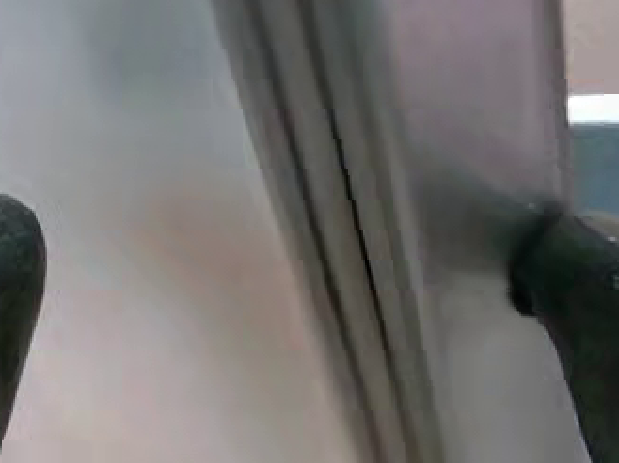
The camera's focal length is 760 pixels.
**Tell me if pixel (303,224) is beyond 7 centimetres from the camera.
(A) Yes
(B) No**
A

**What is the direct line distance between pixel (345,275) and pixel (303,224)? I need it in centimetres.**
0.8 centimetres

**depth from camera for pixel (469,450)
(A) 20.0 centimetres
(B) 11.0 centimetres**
B

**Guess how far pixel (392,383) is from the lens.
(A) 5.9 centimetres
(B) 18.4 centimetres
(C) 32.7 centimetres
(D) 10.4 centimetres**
D

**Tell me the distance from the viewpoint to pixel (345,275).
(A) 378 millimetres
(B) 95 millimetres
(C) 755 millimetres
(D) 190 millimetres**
B

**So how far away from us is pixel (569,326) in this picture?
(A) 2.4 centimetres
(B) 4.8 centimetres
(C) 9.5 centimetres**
C

